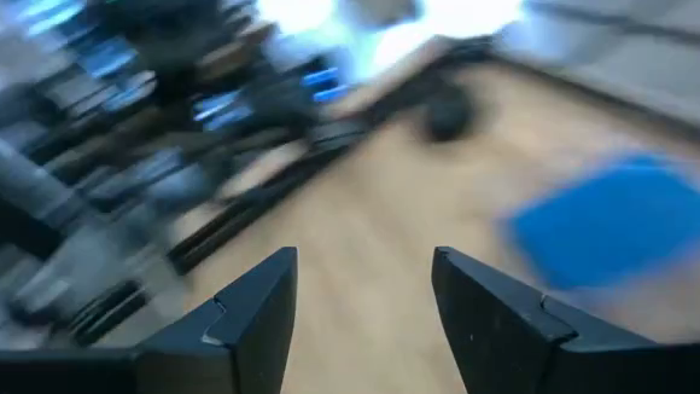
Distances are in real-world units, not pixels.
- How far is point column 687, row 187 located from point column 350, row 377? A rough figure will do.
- 42 cm
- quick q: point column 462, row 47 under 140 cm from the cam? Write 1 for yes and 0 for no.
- 1
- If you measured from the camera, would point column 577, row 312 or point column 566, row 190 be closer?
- point column 577, row 312
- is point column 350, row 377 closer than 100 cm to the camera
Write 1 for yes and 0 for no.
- 1
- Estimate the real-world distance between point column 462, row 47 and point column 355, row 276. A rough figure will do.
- 49 cm
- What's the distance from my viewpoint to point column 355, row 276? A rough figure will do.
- 57 cm
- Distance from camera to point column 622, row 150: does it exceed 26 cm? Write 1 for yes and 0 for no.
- 1
